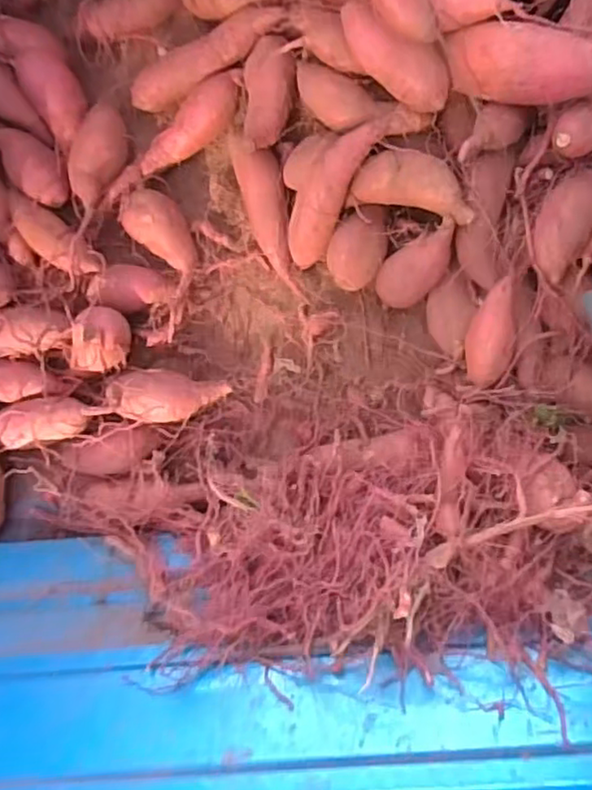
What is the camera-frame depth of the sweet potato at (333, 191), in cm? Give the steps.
Edges: (376, 116), (299, 268)
Real span across the view ~ 14.8 cm
Span in the image = sqrt((376 - 299)**2 + (268 - 116)**2) = 170 px
Focal length ~ 640 px
Distance from the camera = focal length * real span / span in the image = 640 * 14.8 / 170 = 55.7 cm
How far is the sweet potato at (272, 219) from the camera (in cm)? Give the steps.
Edges: (250, 141), (291, 290)
Real span across the view ~ 14.2 cm
Span in the image = sqrt((291 - 250)**2 + (290 - 141)**2) = 155 px
Distance from the camera = focal length * real span / span in the image = 640 * 14.2 / 155 = 58.6 cm
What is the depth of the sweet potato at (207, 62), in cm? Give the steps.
Edges: (134, 106), (281, 6)
Real span across the view ~ 16.3 cm
Span in the image = sqrt((281 - 134)**2 + (106 - 6)**2) = 178 px
Distance from the camera = focal length * real span / span in the image = 640 * 16.3 / 178 = 58.6 cm
